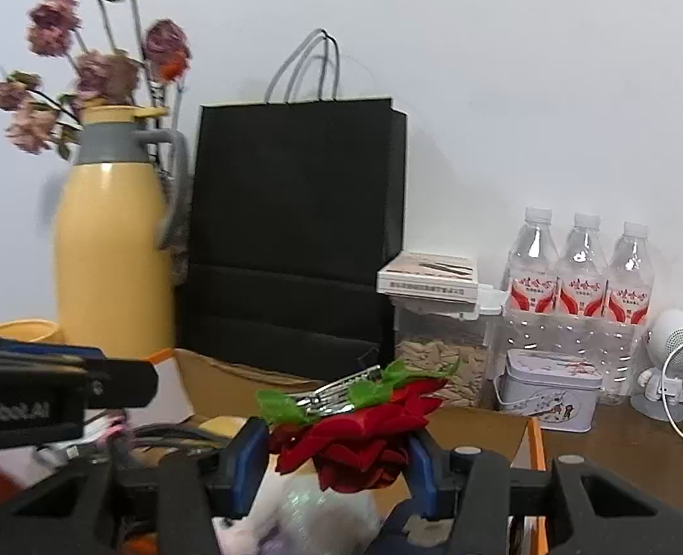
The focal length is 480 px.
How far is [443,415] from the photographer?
1.144ft

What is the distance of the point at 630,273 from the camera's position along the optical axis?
1.628 ft

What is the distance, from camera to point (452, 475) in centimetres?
9.7

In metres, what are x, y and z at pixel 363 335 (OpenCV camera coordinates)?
(0.024, 0.063, 0.517)

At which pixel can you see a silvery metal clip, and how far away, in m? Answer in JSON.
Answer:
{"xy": [341, 395], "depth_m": 0.138}

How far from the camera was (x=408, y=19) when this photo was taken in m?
0.562

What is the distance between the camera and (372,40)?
580 mm

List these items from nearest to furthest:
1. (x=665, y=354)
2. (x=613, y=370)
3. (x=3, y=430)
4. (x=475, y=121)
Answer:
(x=3, y=430) < (x=665, y=354) < (x=613, y=370) < (x=475, y=121)

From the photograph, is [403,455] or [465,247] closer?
[403,455]

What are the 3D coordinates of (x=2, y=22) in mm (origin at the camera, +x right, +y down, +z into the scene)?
(-772, -612, 775)

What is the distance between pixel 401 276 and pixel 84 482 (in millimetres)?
400

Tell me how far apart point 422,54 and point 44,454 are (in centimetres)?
58.9

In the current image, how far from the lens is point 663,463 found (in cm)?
37.3

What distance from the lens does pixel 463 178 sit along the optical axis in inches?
22.76

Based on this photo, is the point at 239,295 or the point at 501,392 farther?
the point at 239,295

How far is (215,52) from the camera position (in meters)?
0.646

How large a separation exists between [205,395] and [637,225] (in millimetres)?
520

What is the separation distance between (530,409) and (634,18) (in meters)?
0.518
